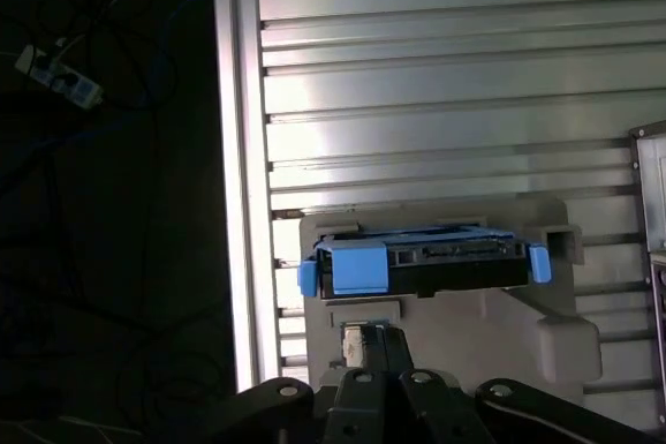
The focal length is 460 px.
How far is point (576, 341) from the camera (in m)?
0.225
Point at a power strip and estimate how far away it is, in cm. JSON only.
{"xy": [54, 75], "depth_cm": 116.9}
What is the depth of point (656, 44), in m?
0.381
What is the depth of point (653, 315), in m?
0.367
